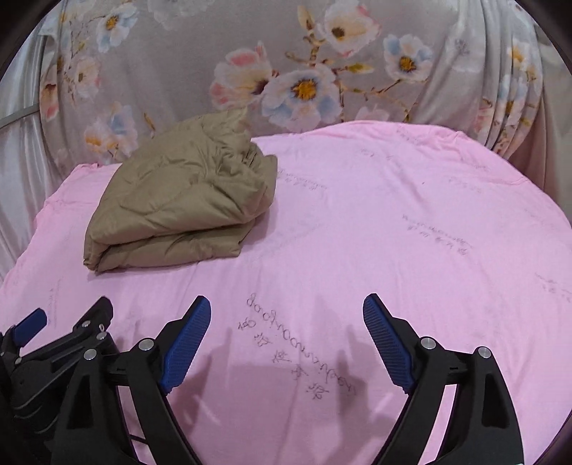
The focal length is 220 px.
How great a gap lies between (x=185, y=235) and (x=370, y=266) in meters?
0.19

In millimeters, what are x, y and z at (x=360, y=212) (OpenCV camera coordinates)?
(96, -36, 281)

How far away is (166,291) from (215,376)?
10.9cm

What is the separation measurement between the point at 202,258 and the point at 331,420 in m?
0.19

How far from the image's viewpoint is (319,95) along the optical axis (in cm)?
51.4

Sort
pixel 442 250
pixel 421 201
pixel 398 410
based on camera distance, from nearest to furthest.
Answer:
1. pixel 398 410
2. pixel 442 250
3. pixel 421 201

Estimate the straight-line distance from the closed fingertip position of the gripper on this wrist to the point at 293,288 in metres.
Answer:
0.06

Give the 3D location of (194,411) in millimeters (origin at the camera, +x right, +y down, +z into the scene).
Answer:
(-63, 116, 107)

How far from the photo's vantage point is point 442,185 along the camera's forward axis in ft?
1.08

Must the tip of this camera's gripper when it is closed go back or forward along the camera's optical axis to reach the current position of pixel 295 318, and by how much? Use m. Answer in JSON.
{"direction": "forward", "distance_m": 0.038}

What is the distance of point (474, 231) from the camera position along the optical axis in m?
0.22

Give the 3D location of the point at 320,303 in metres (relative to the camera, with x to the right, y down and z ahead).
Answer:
(0.027, 0.052, 0.176)

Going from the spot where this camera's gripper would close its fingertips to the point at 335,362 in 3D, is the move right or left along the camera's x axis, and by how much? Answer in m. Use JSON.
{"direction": "right", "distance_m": 0.032}

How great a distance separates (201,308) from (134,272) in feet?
0.62

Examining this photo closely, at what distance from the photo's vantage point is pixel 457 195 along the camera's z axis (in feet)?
0.99

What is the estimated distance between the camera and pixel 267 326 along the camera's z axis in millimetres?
163

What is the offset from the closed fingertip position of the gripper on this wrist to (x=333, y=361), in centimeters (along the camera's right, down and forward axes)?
(3.0, 4.7, 0.5)

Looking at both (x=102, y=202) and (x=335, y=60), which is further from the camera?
(x=335, y=60)

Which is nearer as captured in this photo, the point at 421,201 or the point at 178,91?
the point at 421,201

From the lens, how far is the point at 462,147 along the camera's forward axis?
0.47 meters

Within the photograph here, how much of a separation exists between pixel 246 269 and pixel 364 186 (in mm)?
236

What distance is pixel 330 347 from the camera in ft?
0.47

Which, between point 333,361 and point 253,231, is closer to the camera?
point 333,361

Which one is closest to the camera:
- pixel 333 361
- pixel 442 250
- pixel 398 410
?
pixel 398 410

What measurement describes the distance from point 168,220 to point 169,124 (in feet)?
1.73

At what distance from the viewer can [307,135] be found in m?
0.56

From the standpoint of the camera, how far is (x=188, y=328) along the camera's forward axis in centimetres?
8.5
